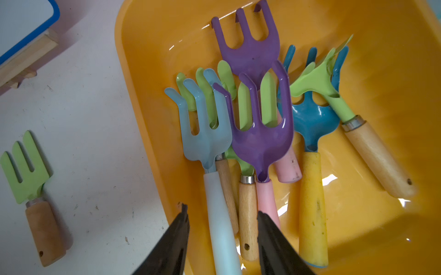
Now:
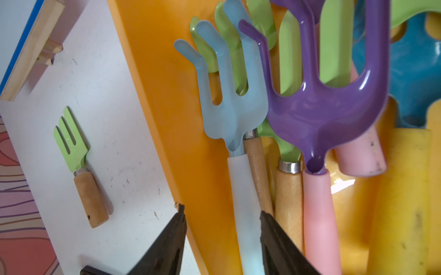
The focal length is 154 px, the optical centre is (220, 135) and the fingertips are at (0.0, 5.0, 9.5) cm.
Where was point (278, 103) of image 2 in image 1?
[238, 135]
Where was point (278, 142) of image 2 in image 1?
[239, 163]
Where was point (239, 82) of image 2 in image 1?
[212, 119]
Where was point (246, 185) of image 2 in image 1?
[218, 194]
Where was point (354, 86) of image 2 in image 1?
[279, 126]
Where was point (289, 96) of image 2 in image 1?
[245, 131]
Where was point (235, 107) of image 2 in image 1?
[209, 137]
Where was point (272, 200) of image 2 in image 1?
[236, 207]
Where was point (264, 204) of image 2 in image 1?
[230, 211]
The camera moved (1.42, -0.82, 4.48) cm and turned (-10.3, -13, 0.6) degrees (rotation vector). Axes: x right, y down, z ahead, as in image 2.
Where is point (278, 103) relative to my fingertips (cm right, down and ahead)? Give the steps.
Same point in image 1: (238, 135)
Lens distortion: small
Corrected for the turn = (238, 135) rotated by (10.3, 13, -0.6) degrees = (276, 106)
Shift in y = 106 - 103 = 3 px, too small to triangulate
Estimated depth ≈ 11.3 cm
Right of the camera ≈ 4.2 cm
Down from the camera ≈ -2.2 cm
Offset = (right, down, depth) - fingertips = (4.2, -2.2, 11.3) - (0.0, 5.0, 9.5) = (4.2, -7.2, 1.8) cm
Would closing now pinch that exact spot? no
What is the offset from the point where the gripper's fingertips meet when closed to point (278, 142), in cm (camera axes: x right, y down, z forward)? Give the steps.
Same point in image 1: (239, 163)
Lens distortion: small
Corrected for the turn = (239, 163) rotated by (10.3, 13, -0.6) degrees = (276, 135)
Shift in y = 135 - 142 = -7 px, too small to triangulate
Estimated depth ≈ 12.5 cm
Right of the camera = (x - centre x) * depth / focal length = (278 - 220) * 12.5 / 154 = 4.7 cm
Down from the camera = (y - centre y) * depth / focal length = (142 - 135) * 12.5 / 154 = 0.6 cm
Offset = (right, down, depth) - fingertips = (4.7, 0.6, 12.5) - (0.0, 5.0, 9.5) = (4.7, -4.4, 3.0) cm
Would closing now pinch that exact spot? no
